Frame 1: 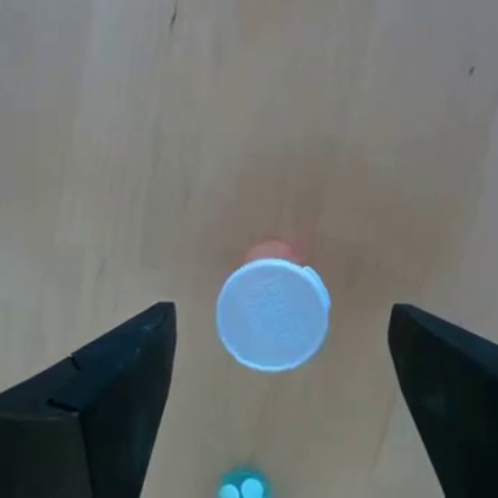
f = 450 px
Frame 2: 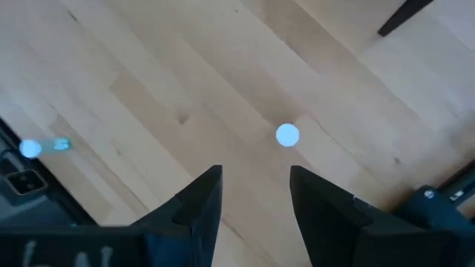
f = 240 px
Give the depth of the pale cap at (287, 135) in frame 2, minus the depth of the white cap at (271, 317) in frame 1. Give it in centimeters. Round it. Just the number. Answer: 17
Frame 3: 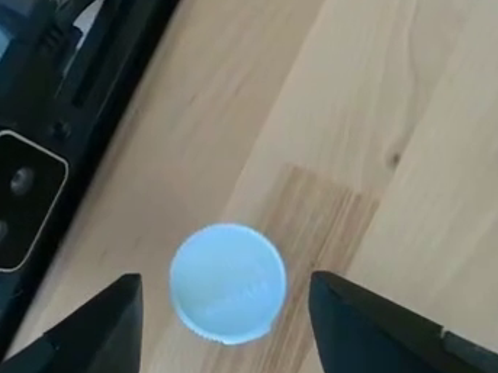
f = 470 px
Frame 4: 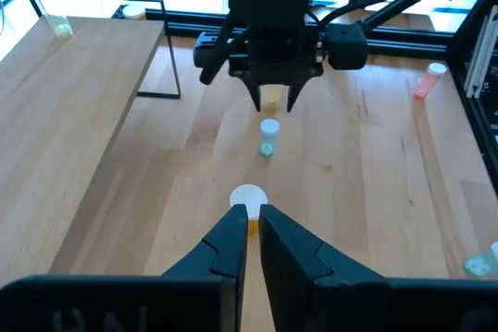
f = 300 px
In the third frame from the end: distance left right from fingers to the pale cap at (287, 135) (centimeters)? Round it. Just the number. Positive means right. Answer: +5
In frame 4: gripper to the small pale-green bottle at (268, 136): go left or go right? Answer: right
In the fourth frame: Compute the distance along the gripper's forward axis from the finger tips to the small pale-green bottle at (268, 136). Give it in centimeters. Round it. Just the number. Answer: 33
